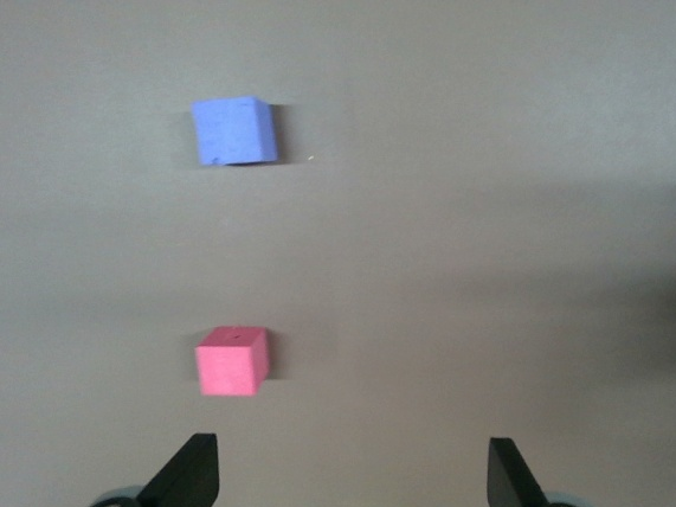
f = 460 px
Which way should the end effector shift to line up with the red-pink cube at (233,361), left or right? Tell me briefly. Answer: Easy: left.
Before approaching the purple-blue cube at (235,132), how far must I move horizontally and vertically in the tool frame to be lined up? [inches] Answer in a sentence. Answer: It's 5.1 inches to the left and 7.4 inches up in the gripper's frame.
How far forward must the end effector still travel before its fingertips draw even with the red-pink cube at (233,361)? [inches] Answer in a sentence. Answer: It's 13.2 inches.
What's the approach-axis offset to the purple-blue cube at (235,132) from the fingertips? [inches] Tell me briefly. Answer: 11.3 inches forward.
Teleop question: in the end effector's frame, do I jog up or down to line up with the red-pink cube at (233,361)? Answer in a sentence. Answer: In the tool frame, pointing straight at the red-pink cube at (233,361) requires the gripper to move down.
